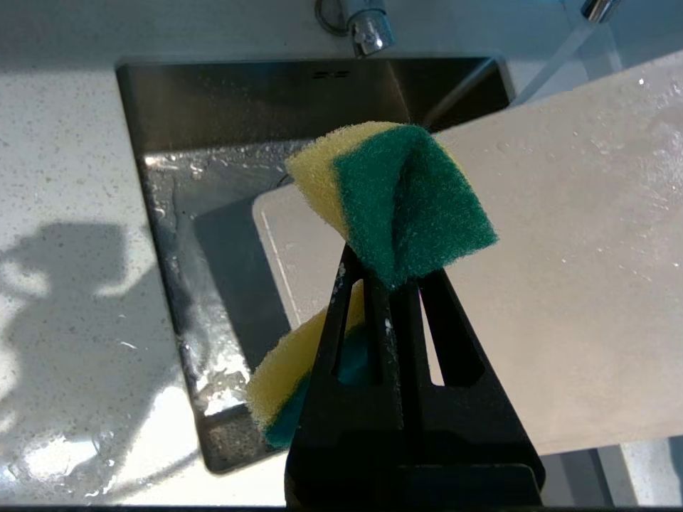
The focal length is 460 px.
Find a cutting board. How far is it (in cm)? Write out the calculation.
Position in the image: (612, 297)
Endpoints: (565, 93), (638, 438)
Size in the image = sqrt((638 - 565)**2 + (438 - 93)**2) = 353 px
True size ~ 19.9 cm
Depth = focal length * true size / size in the image = 460 * 19.9 / 353 = 25.9 cm
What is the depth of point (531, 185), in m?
0.25
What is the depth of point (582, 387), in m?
0.26
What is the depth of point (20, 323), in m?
0.37
